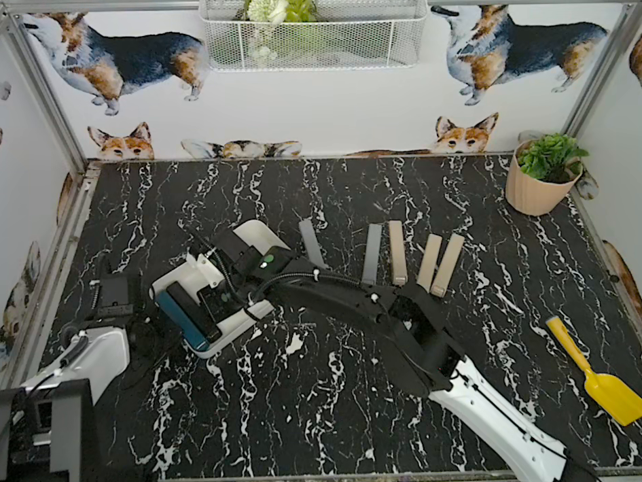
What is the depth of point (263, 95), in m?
1.149
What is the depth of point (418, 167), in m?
1.229
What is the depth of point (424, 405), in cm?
64.4
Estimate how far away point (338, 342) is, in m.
0.937
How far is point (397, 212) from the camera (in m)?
1.139
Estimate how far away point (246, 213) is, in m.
1.143
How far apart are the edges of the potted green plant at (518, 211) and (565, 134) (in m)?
0.185
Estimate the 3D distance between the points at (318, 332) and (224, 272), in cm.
25.4
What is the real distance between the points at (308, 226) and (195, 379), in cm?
37.7
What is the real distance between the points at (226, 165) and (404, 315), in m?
0.693
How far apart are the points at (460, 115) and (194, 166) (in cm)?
64.8
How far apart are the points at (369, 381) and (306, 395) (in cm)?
11.4
